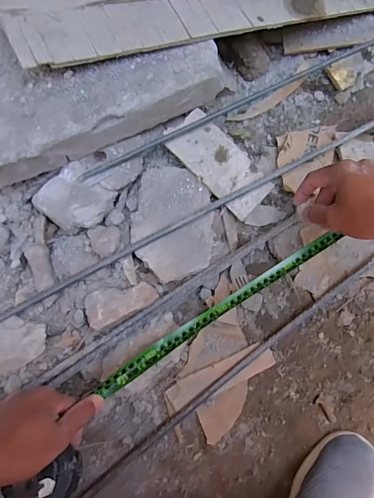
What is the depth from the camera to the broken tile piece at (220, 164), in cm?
53.4
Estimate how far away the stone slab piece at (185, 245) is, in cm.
52.9
